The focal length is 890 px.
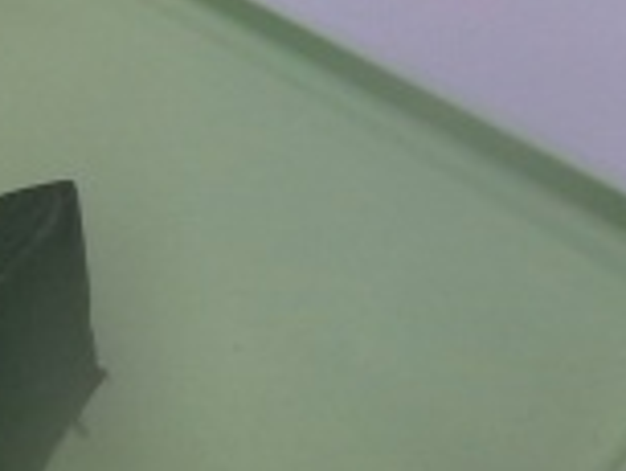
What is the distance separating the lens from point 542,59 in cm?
30.5

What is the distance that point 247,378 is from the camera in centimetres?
21.2

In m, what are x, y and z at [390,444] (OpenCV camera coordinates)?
(0.017, 0.045, 0.196)

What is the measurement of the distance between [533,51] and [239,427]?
18.0 centimetres

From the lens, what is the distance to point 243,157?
0.886 feet

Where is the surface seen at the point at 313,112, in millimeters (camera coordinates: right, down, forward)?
(1, -39, 284)

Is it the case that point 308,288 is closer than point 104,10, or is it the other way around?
point 308,288

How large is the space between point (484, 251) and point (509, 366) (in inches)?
1.49

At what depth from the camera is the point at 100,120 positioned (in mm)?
288

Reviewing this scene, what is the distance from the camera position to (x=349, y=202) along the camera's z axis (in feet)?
0.83

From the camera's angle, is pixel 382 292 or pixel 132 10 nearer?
pixel 382 292

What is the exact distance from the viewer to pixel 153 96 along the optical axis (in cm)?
29.6

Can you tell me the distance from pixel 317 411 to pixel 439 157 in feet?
0.31

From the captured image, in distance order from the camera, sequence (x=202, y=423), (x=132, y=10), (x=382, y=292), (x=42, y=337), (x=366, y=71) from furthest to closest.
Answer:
(x=132, y=10), (x=366, y=71), (x=382, y=292), (x=202, y=423), (x=42, y=337)

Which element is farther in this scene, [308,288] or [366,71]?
[366,71]

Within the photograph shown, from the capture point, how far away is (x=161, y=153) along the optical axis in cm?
27.4

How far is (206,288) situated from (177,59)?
109 mm

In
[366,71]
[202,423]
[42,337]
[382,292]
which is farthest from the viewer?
[366,71]

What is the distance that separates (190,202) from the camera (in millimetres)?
257

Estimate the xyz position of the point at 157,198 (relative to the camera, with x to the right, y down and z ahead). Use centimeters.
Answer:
(-4.3, -1.1, 25.9)

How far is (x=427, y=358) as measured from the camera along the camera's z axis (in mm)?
211

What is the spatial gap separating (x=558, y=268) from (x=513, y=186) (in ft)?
0.11

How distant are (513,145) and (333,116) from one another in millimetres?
60
